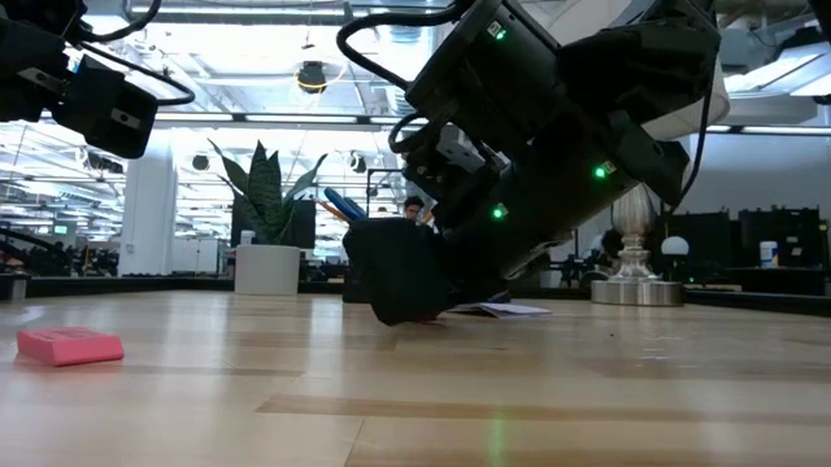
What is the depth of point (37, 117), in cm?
32.4
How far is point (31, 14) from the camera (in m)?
0.32
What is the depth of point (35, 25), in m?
0.32
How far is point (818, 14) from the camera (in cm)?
35.1
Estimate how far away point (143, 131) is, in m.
0.38
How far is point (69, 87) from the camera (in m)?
0.32
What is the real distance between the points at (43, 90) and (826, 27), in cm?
63.1
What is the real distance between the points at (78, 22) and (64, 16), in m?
0.01
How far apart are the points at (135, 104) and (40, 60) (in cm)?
13.2
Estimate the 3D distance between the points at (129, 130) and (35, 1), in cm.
10.6
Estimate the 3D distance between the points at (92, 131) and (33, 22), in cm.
8.7
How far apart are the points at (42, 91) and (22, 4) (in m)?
0.06
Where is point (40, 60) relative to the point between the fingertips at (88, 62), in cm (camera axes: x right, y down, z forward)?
-1.9, 0.4, -1.3
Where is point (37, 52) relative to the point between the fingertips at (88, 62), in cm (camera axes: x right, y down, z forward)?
-1.7, 0.1, -1.9
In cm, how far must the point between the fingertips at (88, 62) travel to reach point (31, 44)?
2.7
